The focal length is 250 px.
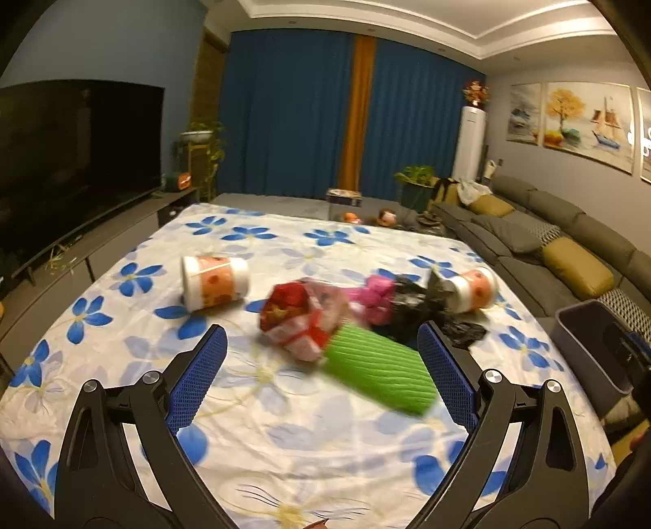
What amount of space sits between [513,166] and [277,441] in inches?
126.41

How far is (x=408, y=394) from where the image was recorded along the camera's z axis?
18.6 centimetres

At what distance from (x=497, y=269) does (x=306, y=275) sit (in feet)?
4.783

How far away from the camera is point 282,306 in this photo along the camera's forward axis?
242 mm

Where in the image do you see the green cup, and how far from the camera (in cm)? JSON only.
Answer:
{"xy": [379, 374], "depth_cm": 20.1}

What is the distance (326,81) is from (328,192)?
1878 millimetres

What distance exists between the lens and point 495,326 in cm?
30.1

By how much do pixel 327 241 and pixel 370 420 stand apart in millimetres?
369

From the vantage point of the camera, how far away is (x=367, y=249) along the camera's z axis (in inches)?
19.39

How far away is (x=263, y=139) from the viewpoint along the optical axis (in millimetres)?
2853

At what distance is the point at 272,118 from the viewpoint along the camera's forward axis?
2722 mm

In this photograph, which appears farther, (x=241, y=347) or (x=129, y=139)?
(x=129, y=139)

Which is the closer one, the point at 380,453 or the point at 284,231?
the point at 380,453

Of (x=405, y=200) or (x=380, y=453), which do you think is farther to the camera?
(x=405, y=200)

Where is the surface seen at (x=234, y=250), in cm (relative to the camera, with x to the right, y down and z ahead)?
(-15.7, -1.6, 42.3)

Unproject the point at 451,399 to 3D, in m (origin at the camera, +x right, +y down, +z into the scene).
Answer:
(0.047, 0.051, 0.070)

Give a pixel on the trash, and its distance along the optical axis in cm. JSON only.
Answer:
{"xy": [345, 321], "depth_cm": 25.1}

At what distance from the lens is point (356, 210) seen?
159.3 cm

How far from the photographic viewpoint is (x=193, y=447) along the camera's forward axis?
0.131 m
